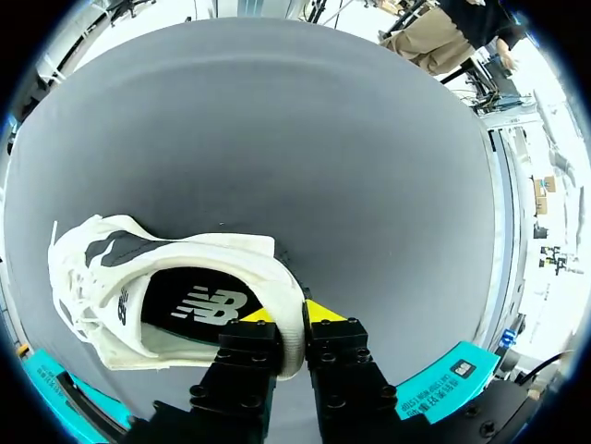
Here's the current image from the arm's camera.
Which has the lower depth value, the spot at column 259, row 80 or the spot at column 398, row 116?
Answer:
The spot at column 259, row 80
how far between the spot at column 259, row 80 and the spot at column 354, row 260
Use metres.
Answer:
0.234 meters
Let me know the depth of the spot at column 354, row 260. Use metres.
Answer:
0.205 meters
How far from the spot at column 398, row 116 is the spot at column 290, row 287, in metres?
Answer:
0.278 meters
quick check: the spot at column 290, row 287 or the spot at column 375, row 272 closer to cam?
Answer:
The spot at column 290, row 287
Give me the range from the camera to the spot at column 155, row 236. Use metres.
Answer:
0.158 meters
